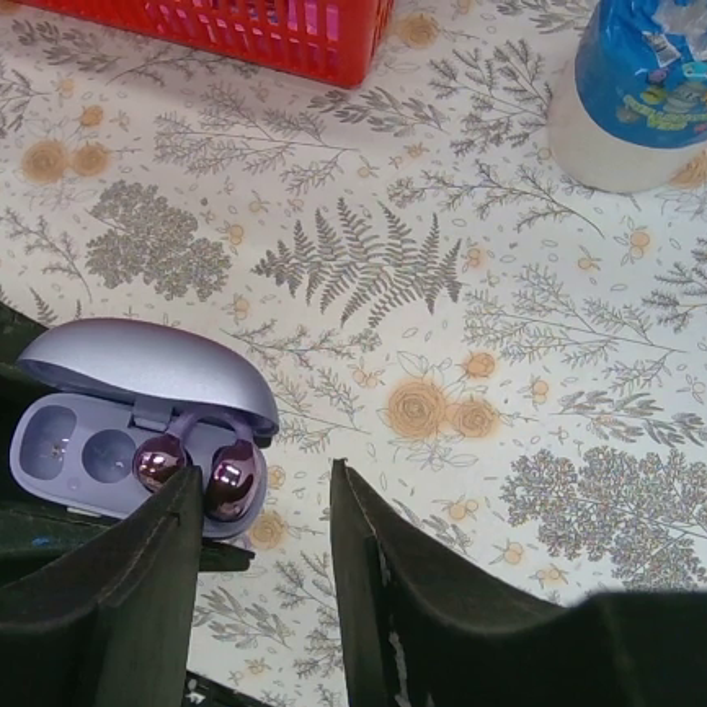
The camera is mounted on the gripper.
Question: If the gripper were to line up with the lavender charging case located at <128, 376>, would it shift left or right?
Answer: left

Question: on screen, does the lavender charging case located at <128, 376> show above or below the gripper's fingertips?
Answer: above

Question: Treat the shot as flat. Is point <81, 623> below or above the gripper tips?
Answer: below

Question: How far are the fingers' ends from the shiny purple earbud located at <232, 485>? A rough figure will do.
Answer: 1 centimetre

